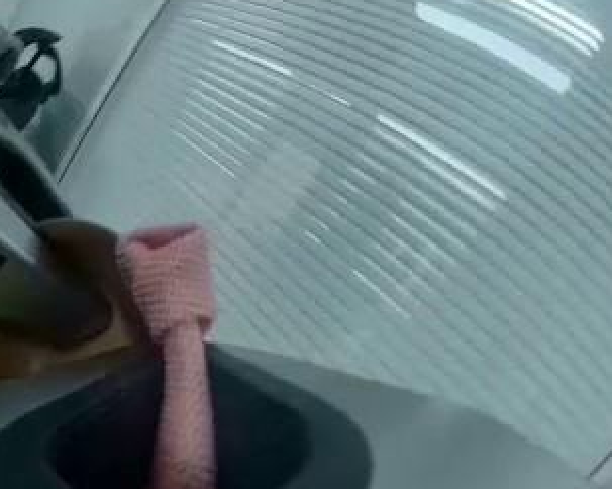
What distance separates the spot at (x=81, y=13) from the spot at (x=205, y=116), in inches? 25.2
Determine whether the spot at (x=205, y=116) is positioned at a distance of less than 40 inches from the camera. Yes.
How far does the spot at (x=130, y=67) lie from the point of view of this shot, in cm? 51.9
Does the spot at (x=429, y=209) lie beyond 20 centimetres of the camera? Yes.
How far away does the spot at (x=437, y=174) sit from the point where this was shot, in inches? 16.2
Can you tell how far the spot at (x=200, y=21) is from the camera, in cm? 48.3
